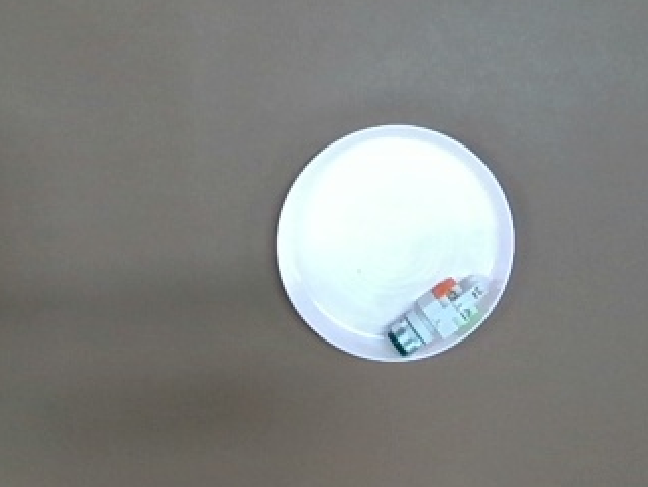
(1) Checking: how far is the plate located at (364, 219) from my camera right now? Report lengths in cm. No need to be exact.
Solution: 62 cm
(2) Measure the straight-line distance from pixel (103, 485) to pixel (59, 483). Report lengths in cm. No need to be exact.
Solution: 4 cm
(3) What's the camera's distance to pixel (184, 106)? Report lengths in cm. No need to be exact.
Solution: 62 cm
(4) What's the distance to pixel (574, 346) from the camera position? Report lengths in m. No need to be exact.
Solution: 0.63 m
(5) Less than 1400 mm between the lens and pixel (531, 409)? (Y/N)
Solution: Y
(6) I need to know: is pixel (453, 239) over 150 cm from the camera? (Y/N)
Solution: N
